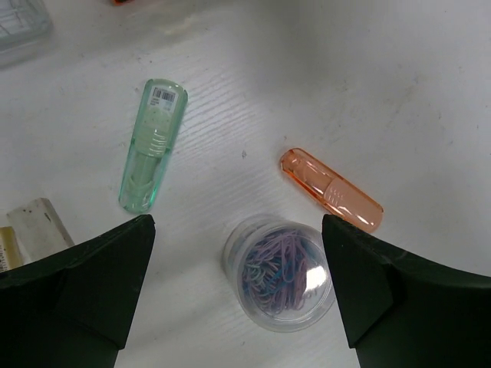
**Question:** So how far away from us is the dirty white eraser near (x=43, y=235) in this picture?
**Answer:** Roughly 17.3 cm from the viewpoint.

